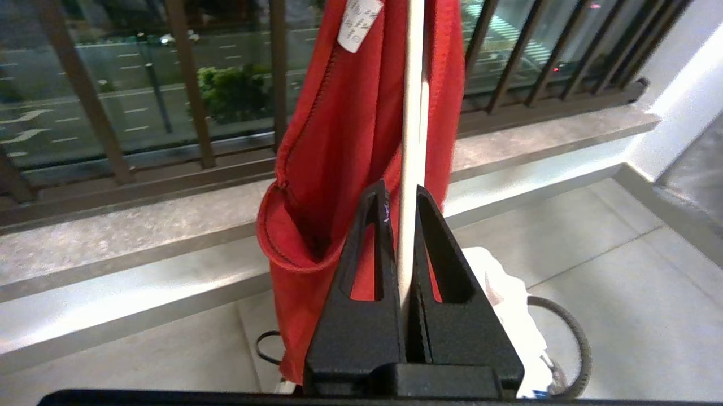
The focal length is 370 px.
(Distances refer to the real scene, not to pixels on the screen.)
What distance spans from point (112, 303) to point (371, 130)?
729 mm

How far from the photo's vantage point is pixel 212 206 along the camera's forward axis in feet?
2.13

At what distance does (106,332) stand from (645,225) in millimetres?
1542

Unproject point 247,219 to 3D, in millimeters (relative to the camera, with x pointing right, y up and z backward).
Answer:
(-206, -18, -648)

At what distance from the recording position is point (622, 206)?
124.8 cm

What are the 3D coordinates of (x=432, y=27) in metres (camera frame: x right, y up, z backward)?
(0.028, 0.074, -0.146)

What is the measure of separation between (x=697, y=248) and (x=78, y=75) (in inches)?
63.74

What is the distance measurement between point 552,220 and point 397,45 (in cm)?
116.8

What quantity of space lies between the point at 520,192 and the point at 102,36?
105.8 cm

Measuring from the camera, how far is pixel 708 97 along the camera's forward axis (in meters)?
1.01

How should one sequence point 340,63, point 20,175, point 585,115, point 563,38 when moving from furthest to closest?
1. point 585,115
2. point 563,38
3. point 20,175
4. point 340,63

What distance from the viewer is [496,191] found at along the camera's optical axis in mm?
1042

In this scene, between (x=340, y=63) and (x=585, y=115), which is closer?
(x=340, y=63)

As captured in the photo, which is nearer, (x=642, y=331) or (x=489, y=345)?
(x=489, y=345)

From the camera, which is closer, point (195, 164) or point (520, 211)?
point (195, 164)

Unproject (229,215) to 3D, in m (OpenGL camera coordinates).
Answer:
(-0.237, -0.011, -0.646)

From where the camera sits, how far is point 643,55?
1026 mm

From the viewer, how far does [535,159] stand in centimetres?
94.5

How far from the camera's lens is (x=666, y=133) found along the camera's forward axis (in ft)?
3.71

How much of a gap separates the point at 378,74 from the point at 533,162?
3.249 feet

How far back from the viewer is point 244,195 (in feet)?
2.23

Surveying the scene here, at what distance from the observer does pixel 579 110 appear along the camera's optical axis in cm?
106.0

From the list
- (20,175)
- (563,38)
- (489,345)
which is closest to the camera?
(489,345)
